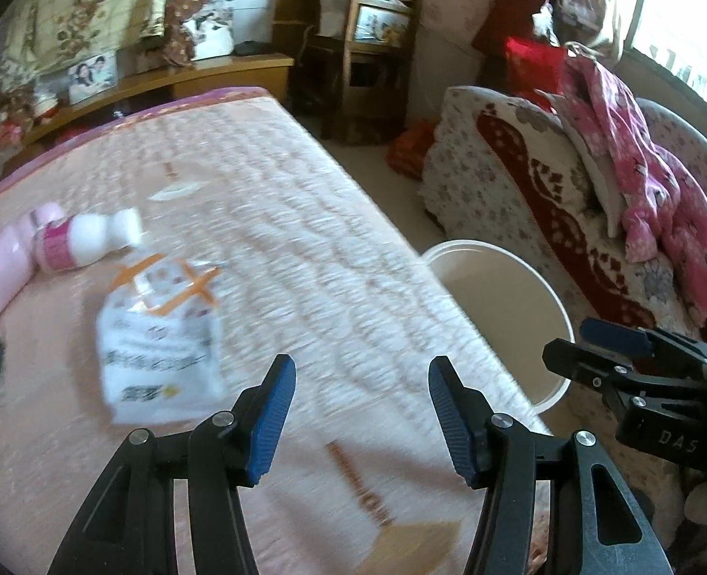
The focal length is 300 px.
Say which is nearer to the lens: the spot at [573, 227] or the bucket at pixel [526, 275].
the bucket at pixel [526, 275]
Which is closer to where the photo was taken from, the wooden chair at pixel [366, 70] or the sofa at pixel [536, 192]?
the sofa
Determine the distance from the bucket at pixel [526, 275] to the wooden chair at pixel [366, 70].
approximately 124.8 cm
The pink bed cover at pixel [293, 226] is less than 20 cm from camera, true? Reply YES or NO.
NO
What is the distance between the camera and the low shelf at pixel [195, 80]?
approximately 91.6 cm
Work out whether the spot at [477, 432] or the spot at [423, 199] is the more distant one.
the spot at [423, 199]
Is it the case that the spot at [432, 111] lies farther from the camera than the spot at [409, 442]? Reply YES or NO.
YES
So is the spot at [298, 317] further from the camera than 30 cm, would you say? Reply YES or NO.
NO
